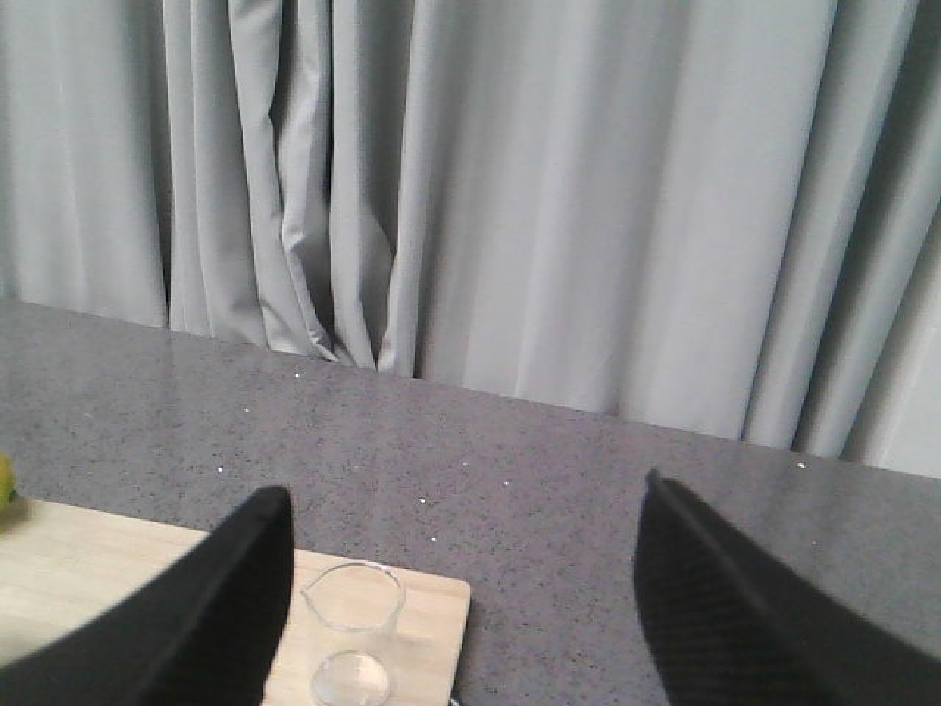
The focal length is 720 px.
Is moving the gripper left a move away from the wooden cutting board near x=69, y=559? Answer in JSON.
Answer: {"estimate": false}
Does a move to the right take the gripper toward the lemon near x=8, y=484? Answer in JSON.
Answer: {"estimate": false}
